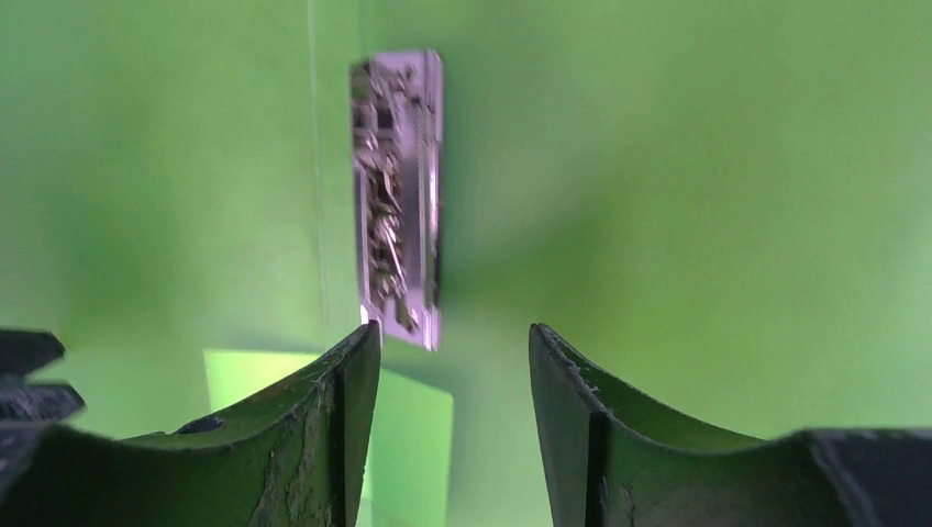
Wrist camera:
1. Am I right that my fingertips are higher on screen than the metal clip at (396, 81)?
No.
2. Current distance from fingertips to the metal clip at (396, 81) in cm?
8.2 centimeters.
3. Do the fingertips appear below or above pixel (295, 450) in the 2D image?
Above.
